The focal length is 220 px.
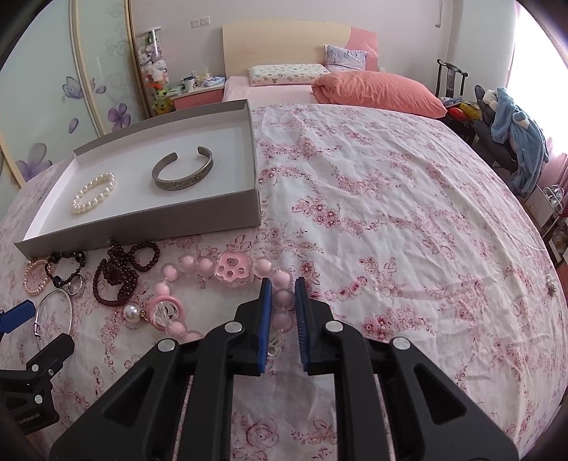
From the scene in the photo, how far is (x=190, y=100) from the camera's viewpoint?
151.4cm

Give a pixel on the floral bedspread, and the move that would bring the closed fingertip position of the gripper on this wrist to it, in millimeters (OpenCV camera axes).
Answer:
(390, 220), offset (87, -45, 36)

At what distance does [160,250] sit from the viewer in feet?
0.485

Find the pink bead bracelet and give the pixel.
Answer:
[227, 283]

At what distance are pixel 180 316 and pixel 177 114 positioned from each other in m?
0.276

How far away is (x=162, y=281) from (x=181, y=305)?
0.027m

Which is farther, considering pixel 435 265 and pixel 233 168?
pixel 233 168

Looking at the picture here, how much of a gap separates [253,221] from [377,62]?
2428 mm

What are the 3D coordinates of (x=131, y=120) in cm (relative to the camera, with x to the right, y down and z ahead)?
(-138.5, -100.8, 145.3)

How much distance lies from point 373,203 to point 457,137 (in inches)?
13.98

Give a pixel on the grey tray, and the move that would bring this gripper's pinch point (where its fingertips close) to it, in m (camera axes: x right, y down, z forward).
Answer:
(141, 221), offset (-0.101, -0.043, 0.002)

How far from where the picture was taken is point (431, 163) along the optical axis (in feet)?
0.736

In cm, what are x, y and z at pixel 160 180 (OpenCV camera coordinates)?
(-12.0, -4.9, 18.5)

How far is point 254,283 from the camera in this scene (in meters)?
0.132

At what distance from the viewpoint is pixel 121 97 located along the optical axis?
120.7 cm

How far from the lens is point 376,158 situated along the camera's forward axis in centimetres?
22.3

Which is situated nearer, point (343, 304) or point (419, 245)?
point (343, 304)

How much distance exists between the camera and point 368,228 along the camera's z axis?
15.9cm

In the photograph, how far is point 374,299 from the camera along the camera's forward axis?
124 mm

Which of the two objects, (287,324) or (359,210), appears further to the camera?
(359,210)
